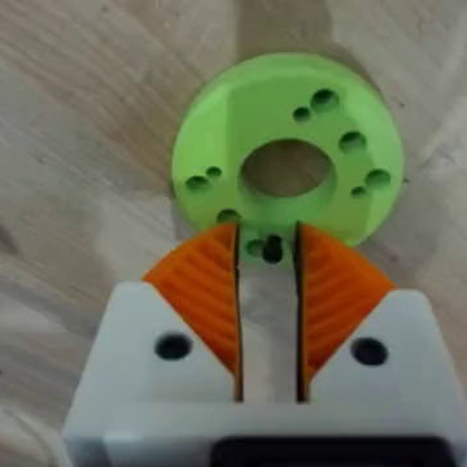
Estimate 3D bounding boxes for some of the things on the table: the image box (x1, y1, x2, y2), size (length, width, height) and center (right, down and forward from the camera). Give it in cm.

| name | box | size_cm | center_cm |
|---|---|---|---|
| green disc with holes | [173, 53, 403, 261] | [8.5, 7.8, 2.1] | [2.0, -3.0, 18.4] |

